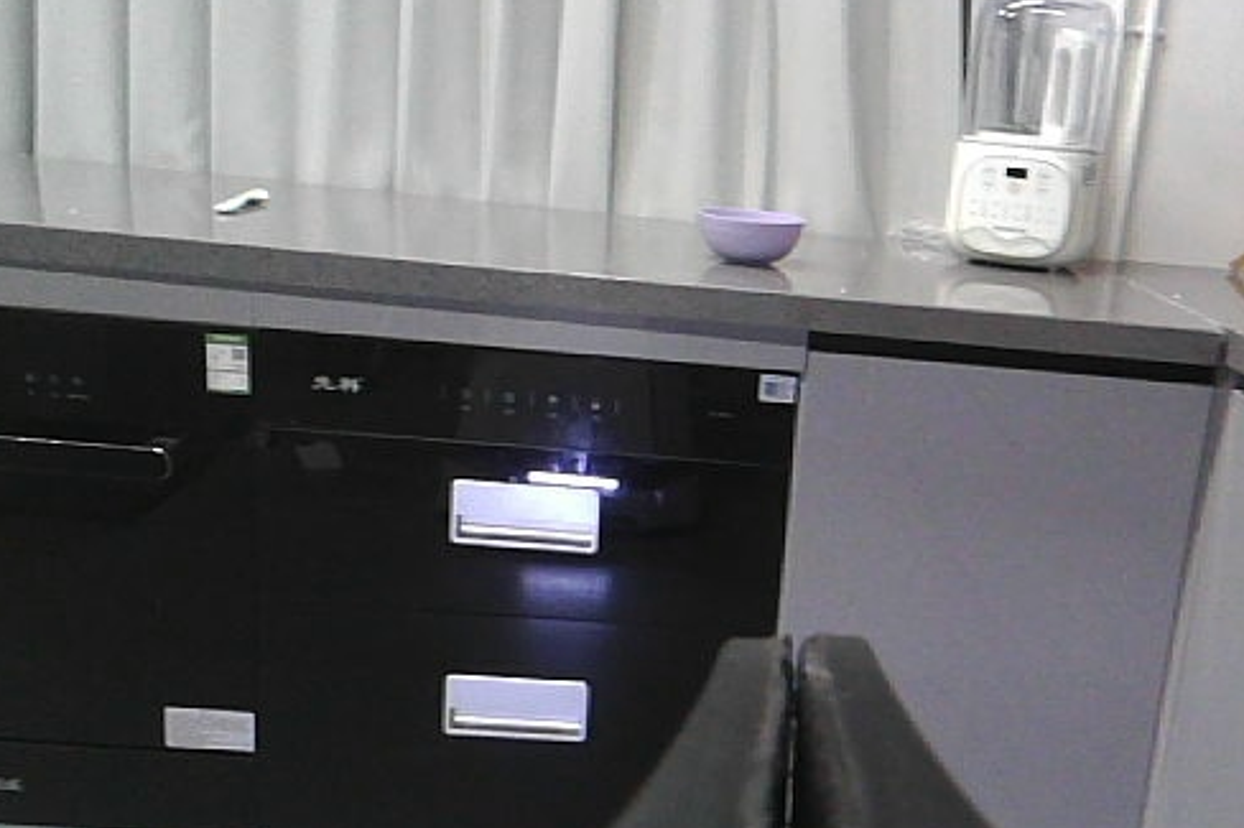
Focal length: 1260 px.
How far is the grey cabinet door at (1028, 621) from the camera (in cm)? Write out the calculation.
Actual size ≈ 46.2 cm
Endpoints: (788, 587), (1169, 642)
Size in pixels = √((1169 - 788)² + (642 - 587)²) = 385 px
Distance from the camera = focal length × actual size / size in pixels = 1260 × 46.2 / 385 = 151.2 cm
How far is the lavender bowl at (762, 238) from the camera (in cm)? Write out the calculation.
Actual size ≈ 11.4 cm
Endpoints: (703, 233), (797, 242)
Size in pixels = √((797 - 703)² + (242 - 233)²) = 94 px
Distance from the camera = focal length × actual size / size in pixels = 1260 × 11.4 / 94 = 152.8 cm
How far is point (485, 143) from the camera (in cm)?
192.8
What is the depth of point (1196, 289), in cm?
170.6
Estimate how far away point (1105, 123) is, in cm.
174.7
